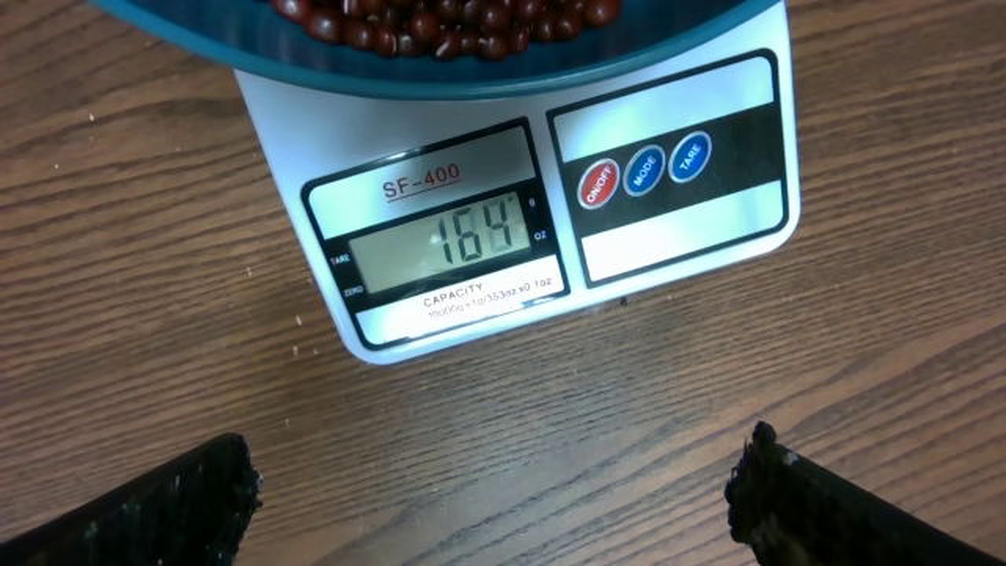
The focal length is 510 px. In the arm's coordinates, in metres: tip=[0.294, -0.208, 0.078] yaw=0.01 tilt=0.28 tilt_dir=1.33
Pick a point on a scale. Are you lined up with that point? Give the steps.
Scale: pixel (676, 236)
Spot straight below the gripper: (485, 334)
Offset right in the picture ~ 0.059 m
Offset up in the picture ~ 0.036 m
Picture right, in the arm's axes = (cos(yaw), sin(yaw)) = (cos(0.01), sin(0.01)) = (1.000, 0.010)
Picture up, in the arm's axes = (-sin(yaw), cos(yaw)) = (-0.010, 1.000)
Move = offset right * picture right + offset up * picture up = 0.059 * (1.000, 0.010) + 0.036 * (-0.010, 1.000) = (0.059, 0.037) m
Target = tip + move = (0.294, -0.208) + (0.059, 0.037) = (0.353, -0.171) m
Length of the move = sqrt(0.059**2 + 0.037**2) = 0.070 m
Lined up (within 0.02 m)? 0.070 >= 0.02, so no
